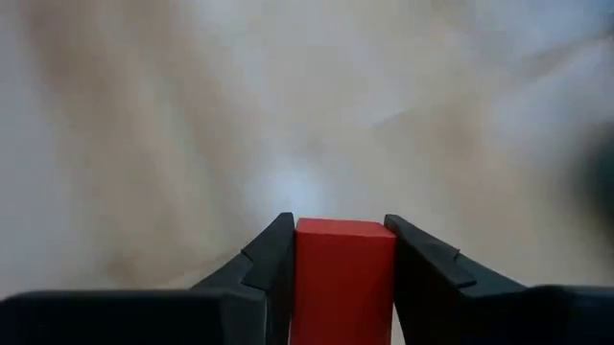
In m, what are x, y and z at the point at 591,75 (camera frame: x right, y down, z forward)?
(0.194, -0.071, 0.218)

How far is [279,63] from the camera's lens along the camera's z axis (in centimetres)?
16.8

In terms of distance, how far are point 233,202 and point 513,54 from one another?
0.671 feet

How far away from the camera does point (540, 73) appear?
208 millimetres

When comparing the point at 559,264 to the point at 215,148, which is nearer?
the point at 215,148

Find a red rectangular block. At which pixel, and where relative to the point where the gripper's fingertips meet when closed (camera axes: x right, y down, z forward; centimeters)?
[344,279], offset (-0.2, 1.0, -2.1)

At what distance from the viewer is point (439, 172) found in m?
0.17

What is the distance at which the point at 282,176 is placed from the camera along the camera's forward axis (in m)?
0.15

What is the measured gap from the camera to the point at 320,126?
162 millimetres

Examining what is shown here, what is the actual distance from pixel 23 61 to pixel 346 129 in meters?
0.15

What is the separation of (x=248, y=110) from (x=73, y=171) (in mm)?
80

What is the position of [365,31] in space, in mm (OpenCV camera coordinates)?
(31, -87, 187)

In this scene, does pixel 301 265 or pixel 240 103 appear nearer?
pixel 301 265

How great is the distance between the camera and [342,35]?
0.18 meters

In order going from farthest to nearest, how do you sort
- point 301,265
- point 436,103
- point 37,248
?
1. point 436,103
2. point 37,248
3. point 301,265

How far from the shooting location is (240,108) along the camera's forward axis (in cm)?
15.6

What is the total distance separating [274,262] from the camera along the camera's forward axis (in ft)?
0.23

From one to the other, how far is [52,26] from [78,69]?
0.086ft
